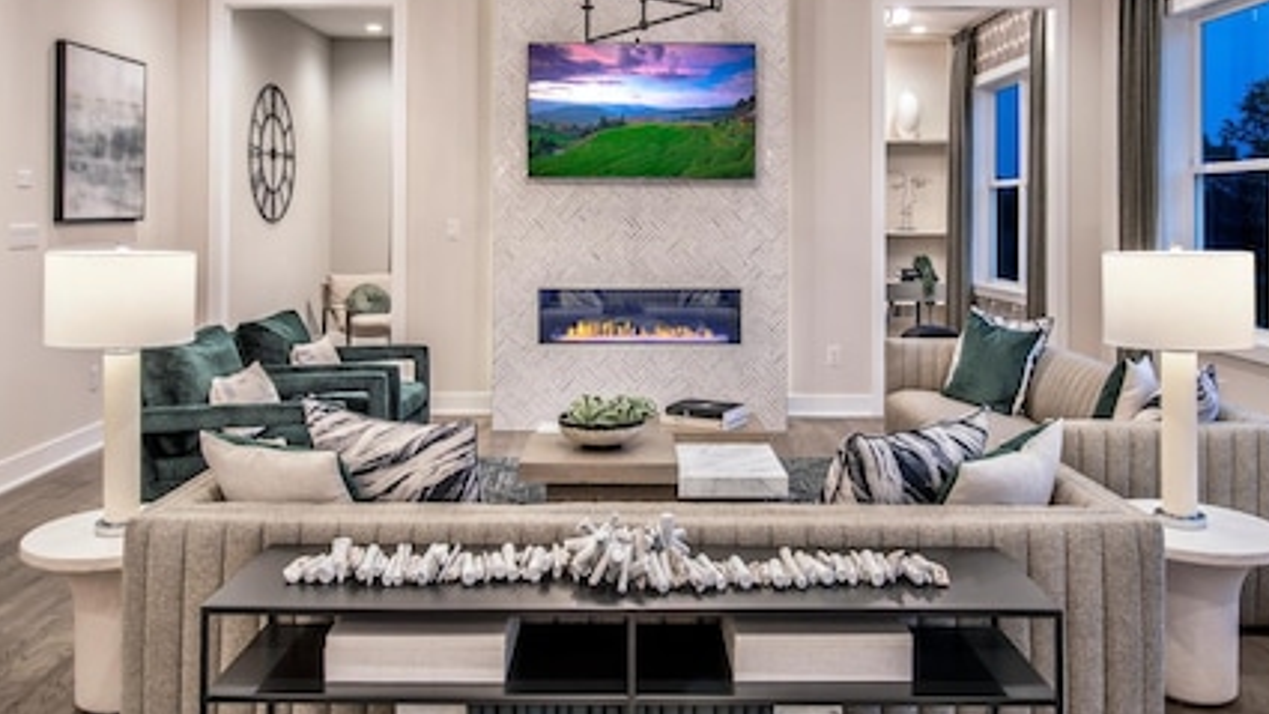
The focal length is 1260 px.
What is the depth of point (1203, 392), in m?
3.840
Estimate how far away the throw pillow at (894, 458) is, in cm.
267.6
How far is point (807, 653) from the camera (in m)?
2.107
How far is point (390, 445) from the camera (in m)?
2.719
